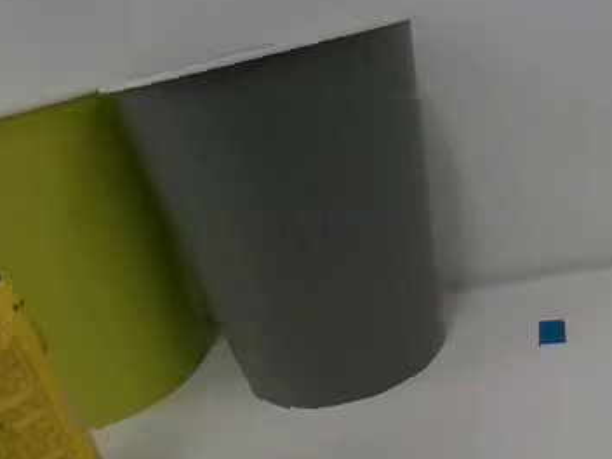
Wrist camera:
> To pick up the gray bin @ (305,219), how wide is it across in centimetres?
16.5 cm.
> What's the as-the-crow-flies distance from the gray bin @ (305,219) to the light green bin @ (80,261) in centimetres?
17.3 cm.
